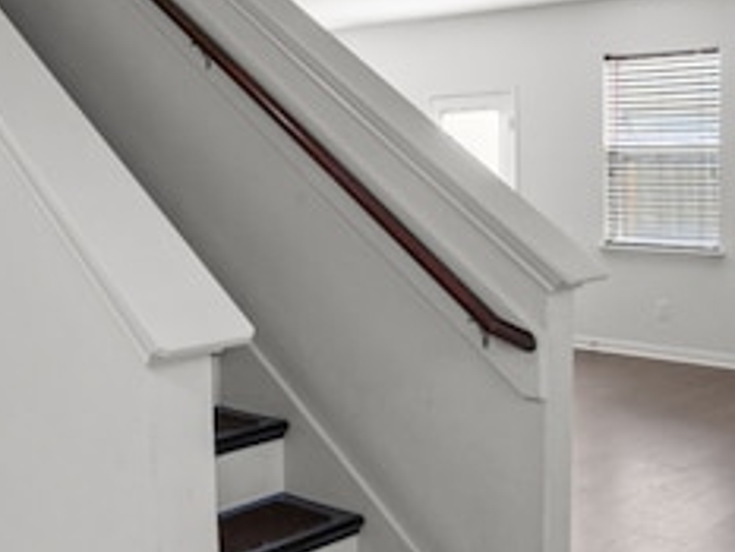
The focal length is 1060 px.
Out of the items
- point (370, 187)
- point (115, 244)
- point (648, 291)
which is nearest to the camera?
point (115, 244)

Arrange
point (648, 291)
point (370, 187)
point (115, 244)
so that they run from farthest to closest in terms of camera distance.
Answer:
point (648, 291) → point (370, 187) → point (115, 244)

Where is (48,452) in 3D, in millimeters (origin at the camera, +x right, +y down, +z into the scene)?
(-514, 281, 1689)

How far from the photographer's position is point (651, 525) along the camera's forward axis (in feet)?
14.2

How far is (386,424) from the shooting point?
2653 mm

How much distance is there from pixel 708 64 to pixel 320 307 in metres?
5.48

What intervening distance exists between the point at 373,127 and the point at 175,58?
2.39 feet

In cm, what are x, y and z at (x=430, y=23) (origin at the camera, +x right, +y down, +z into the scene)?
(52, -216, 897)

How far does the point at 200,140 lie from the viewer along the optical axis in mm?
2959

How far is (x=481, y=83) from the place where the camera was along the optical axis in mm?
8661

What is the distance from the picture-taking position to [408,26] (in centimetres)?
911

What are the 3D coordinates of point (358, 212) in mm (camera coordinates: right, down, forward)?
(-28, -158, 2601)

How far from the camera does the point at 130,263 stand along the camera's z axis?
5.11ft

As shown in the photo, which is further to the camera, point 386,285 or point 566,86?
point 566,86

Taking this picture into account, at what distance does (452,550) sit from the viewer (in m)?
2.55

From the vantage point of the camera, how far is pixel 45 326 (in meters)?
1.67

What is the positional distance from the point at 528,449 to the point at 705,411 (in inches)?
166

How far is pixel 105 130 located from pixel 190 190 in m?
0.41

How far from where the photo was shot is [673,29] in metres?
7.54

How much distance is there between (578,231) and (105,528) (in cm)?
700

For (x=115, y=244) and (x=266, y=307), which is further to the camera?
(x=266, y=307)

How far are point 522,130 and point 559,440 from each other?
6.32 metres

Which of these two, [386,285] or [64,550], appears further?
[386,285]
